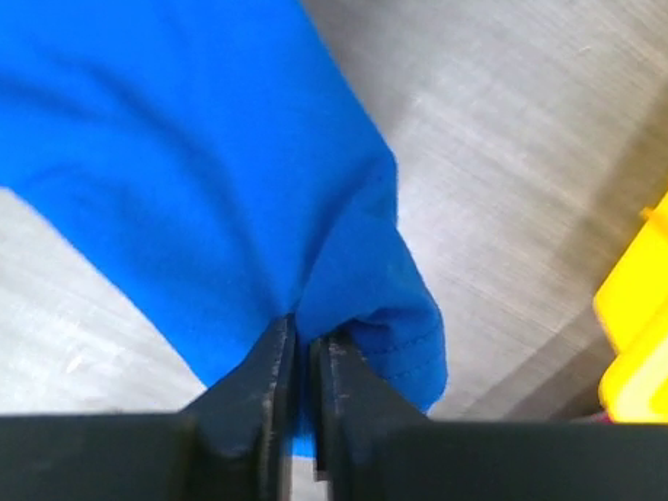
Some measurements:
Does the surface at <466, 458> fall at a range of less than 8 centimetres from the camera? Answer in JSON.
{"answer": true}

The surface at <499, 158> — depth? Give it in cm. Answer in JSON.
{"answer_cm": 21.6}

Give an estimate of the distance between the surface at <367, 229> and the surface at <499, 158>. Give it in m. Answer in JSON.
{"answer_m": 0.093}

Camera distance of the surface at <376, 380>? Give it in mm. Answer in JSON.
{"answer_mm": 98}

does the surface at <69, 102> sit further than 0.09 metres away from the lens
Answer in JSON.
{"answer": true}

